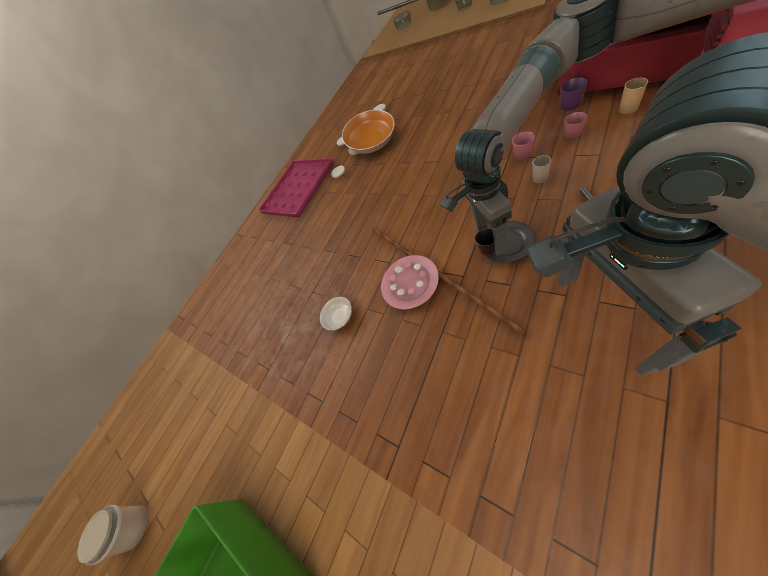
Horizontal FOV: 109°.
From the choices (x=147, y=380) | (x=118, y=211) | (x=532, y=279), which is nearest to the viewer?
(x=532, y=279)

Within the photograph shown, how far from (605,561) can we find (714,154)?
0.597 meters

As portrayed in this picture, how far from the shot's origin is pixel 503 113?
0.488 m

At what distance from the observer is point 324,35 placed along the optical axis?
2.877 m

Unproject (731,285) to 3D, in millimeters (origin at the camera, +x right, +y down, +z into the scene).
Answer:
(243, -2, 194)

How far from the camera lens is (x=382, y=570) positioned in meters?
0.528

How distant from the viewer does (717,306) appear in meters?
0.195

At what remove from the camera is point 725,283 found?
0.196m

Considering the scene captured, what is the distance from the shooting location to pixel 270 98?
2.551 metres

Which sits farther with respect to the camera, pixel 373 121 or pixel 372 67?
pixel 372 67

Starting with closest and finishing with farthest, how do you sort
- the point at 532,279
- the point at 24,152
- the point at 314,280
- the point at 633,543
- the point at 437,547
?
the point at 633,543 < the point at 437,547 < the point at 532,279 < the point at 314,280 < the point at 24,152

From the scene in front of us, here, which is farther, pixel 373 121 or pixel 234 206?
pixel 234 206

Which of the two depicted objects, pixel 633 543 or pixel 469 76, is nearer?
pixel 633 543

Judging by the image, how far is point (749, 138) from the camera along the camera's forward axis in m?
0.123

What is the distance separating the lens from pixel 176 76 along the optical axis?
1971 mm

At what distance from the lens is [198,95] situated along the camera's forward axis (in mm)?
2099

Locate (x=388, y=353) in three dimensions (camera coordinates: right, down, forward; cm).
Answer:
(1.2, 17.4, 73.6)

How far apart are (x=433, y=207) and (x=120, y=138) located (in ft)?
7.200

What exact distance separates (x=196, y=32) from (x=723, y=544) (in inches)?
130.33

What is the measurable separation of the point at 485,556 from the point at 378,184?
3.580ft

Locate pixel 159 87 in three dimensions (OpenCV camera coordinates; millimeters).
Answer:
(-1548, -1382, 1909)

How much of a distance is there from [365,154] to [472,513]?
1273 millimetres

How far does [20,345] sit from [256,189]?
186.2 centimetres
